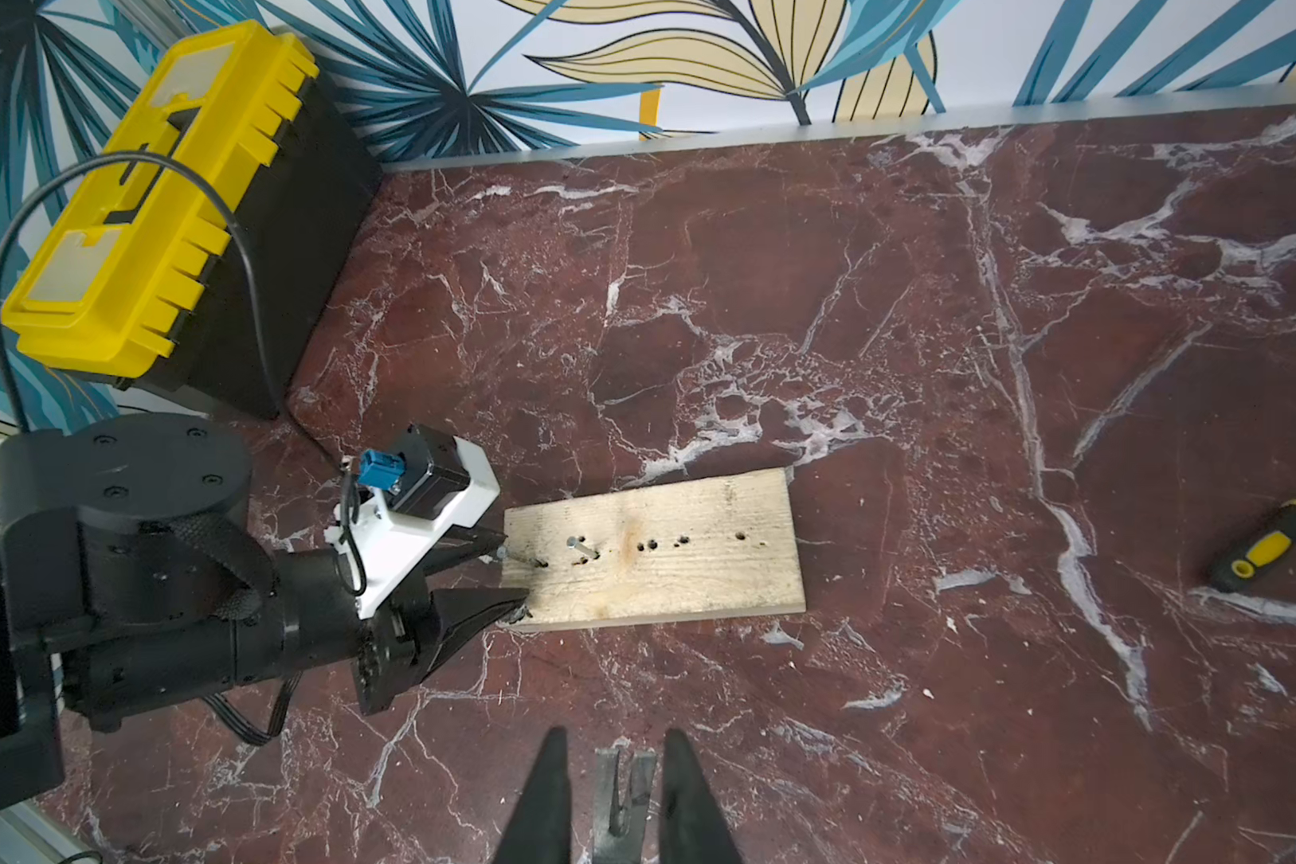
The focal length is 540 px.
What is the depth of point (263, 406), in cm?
56.1
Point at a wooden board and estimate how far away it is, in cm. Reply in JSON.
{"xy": [723, 564], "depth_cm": 33.6}
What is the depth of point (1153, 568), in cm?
30.0
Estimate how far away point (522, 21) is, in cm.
50.0
